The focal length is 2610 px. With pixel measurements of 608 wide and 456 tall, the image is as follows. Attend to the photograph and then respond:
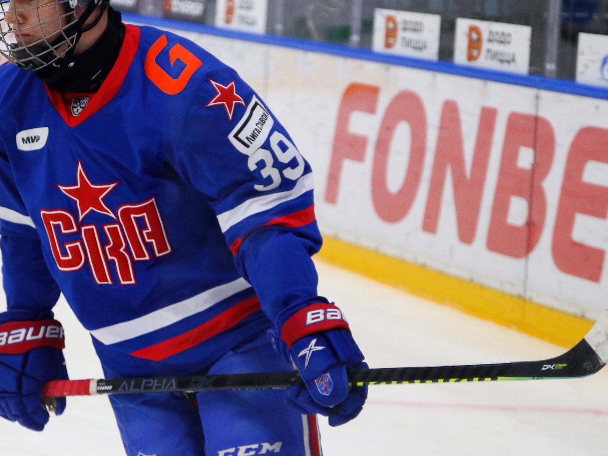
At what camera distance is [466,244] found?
30.8ft

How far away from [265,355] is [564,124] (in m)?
4.84

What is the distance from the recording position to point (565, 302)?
8.53 meters

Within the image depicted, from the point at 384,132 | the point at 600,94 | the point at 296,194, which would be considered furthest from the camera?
the point at 384,132

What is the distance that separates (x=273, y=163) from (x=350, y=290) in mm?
6465

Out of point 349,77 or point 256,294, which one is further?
point 349,77

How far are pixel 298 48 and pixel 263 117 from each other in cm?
770

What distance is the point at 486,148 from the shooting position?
9.22 meters

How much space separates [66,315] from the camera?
932 cm

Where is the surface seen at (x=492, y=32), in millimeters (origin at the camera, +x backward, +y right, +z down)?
(-9628, 693, -717)

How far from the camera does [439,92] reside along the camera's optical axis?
970 cm

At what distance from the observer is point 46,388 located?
164 inches

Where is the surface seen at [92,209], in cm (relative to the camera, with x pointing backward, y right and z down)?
(-374, -30, -3)

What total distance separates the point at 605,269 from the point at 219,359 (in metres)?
4.47

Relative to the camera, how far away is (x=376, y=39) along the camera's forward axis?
1079cm

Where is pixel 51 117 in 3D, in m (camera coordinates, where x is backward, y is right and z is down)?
(-3.78, -0.37, -0.16)

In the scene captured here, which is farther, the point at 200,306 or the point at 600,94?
the point at 600,94

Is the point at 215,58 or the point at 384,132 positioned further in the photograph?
the point at 384,132

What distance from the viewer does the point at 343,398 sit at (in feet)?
11.1

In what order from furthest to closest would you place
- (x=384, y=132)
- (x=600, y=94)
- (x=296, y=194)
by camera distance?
(x=384, y=132) > (x=600, y=94) > (x=296, y=194)

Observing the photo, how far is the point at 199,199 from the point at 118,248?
14 centimetres

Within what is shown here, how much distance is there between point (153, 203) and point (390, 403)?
3836 mm

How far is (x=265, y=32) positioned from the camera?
39.8 feet
